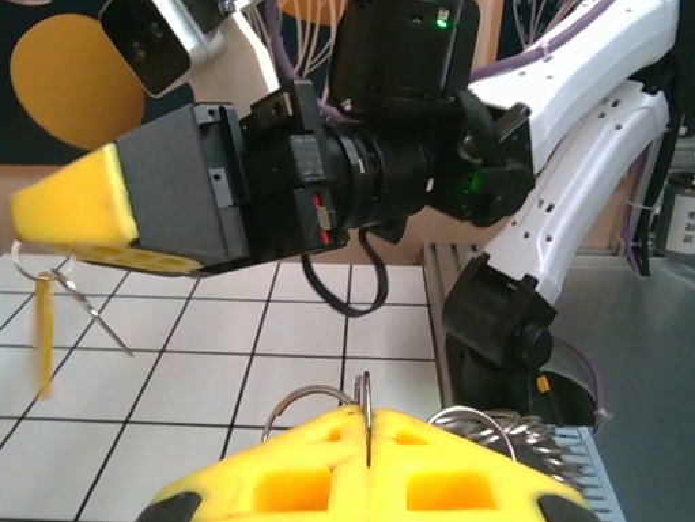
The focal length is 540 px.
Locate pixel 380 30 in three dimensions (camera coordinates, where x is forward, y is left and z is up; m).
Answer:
(0.244, -0.015, 0.107)

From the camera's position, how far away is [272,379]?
1.835 ft

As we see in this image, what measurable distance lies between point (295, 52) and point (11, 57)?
0.378 m

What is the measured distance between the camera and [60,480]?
18.01 inches

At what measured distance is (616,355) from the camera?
1.926 ft

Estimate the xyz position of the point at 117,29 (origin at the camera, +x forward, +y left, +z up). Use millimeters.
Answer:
(230, 100, 101)

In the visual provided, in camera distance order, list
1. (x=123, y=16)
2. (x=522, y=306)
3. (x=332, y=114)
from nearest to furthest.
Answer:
(x=123, y=16) < (x=332, y=114) < (x=522, y=306)

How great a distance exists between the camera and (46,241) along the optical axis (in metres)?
0.175

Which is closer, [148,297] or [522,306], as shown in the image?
[522,306]

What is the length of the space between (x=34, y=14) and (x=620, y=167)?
706 millimetres

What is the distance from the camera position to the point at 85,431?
50.2 cm

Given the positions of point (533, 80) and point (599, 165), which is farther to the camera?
point (599, 165)

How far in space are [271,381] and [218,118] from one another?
15.53 inches

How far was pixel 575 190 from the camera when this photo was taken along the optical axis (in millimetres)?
428

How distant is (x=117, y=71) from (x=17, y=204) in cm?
61.1

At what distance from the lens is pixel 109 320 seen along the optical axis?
0.643m

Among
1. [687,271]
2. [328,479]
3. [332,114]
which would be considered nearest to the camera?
[328,479]

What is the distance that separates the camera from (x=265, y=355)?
1.944ft

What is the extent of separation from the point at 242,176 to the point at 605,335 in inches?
21.33

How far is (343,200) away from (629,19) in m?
0.273

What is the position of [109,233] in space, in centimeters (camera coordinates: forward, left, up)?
(17.4, 7.7, 0.9)

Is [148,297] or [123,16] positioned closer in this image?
[123,16]

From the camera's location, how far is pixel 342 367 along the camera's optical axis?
576mm
